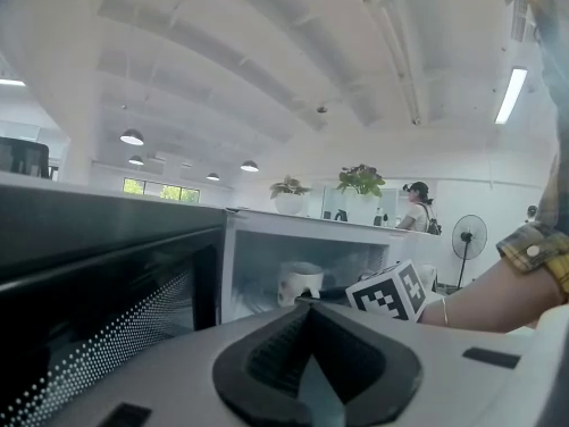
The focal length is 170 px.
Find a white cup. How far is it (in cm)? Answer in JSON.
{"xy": [299, 277], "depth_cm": 32.1}
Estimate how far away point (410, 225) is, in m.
1.738
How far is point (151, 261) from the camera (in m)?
0.074
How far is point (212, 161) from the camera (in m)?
5.406
